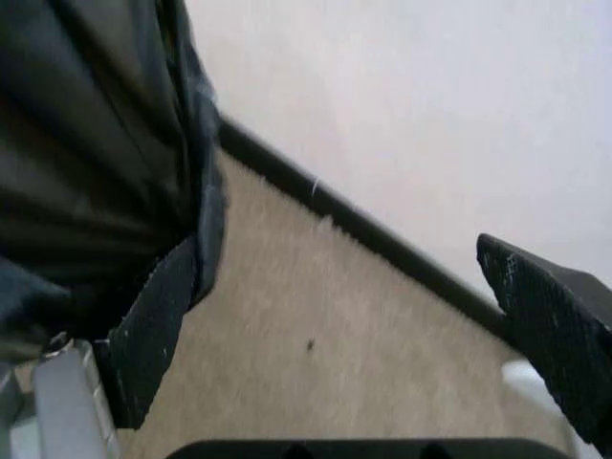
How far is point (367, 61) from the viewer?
0.40 m

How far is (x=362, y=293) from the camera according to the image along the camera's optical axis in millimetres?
537

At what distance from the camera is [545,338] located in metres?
0.09

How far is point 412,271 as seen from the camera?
586 mm

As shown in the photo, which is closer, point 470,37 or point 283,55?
point 470,37

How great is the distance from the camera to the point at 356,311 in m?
0.52

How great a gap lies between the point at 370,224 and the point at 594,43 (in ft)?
1.07

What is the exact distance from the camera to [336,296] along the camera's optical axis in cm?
51.3

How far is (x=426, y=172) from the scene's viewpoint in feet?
1.53

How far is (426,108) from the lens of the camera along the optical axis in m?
0.41

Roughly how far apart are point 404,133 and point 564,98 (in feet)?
0.59

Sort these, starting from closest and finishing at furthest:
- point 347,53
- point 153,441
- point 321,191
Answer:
1. point 153,441
2. point 347,53
3. point 321,191

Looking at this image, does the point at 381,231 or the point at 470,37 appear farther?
the point at 381,231

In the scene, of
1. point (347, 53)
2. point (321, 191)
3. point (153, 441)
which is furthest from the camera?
point (321, 191)

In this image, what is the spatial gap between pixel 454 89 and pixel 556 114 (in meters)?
0.12

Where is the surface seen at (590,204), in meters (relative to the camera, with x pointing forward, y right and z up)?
(0.418, 0.393, 0.026)

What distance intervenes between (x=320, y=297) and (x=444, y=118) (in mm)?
266

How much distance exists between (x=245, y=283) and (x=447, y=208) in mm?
325

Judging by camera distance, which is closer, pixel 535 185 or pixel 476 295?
pixel 535 185

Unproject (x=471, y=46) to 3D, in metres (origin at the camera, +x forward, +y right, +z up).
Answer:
(0.359, 0.198, 0.160)

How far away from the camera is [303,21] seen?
0.40 m

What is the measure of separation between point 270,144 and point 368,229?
0.21 metres

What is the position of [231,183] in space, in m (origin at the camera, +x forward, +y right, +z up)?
(0.533, -0.119, 0.061)
